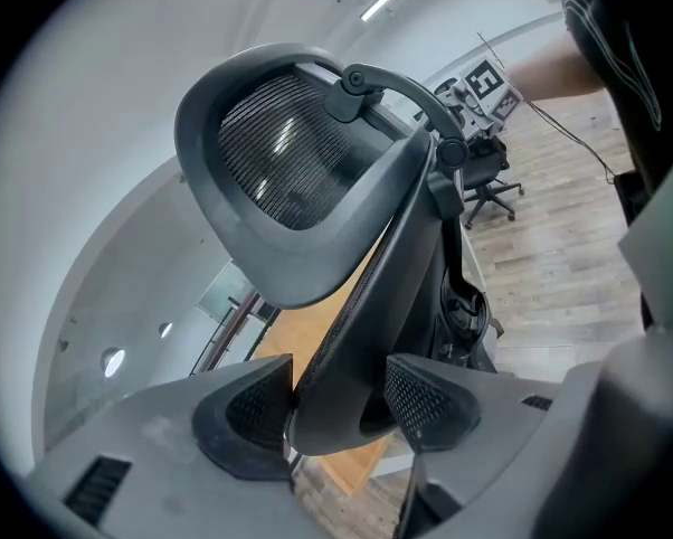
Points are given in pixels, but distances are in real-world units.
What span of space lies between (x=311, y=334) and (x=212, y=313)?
21.974 feet

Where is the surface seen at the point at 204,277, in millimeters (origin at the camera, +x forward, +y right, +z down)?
(5209, -4796, 284)

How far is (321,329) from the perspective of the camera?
26.62 inches

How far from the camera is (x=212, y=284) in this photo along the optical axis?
19.087 ft

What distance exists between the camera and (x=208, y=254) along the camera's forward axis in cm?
505.2

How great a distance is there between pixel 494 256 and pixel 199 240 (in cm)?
654.2

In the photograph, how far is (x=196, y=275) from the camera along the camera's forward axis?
15.658 ft

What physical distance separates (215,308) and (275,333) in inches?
247.62

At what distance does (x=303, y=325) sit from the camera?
0.81 meters

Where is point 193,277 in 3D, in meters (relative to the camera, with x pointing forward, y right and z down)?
(4.705, -4.796, 0.260)

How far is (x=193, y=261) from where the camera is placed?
4.49 metres

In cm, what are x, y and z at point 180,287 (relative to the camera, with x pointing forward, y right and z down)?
(422.1, -493.8, 56.0)

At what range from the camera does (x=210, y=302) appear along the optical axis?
552.5 centimetres

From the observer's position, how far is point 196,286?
4939 millimetres

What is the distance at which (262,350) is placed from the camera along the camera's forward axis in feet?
3.40

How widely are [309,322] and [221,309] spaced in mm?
6661
